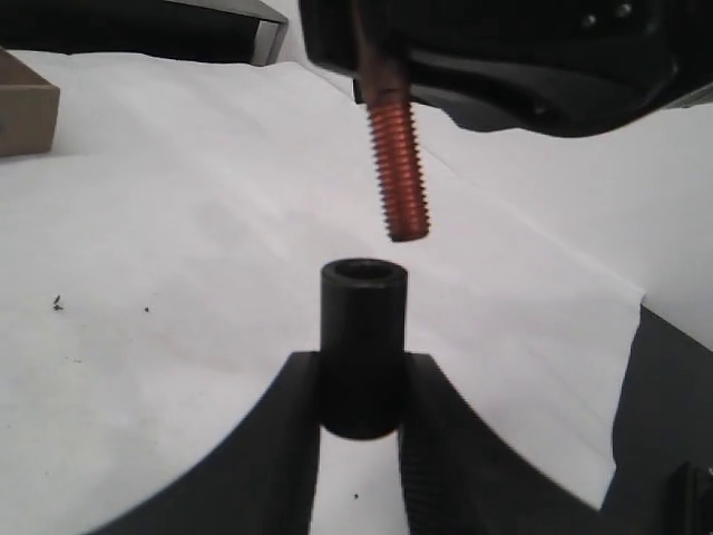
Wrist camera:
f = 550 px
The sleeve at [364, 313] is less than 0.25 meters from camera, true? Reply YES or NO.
YES

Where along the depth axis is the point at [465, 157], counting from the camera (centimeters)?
approx. 71.2 centimeters

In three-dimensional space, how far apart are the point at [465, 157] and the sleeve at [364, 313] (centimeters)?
approx. 63.4 centimeters

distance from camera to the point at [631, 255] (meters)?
approx. 0.633 meters

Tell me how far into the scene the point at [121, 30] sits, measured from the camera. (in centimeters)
approx. 61.5 centimeters

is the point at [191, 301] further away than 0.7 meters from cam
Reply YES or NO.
NO

